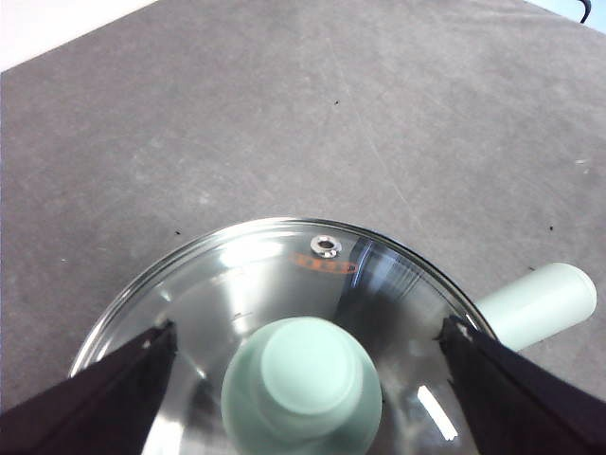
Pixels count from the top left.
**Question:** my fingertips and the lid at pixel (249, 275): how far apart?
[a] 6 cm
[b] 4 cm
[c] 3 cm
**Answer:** [a]

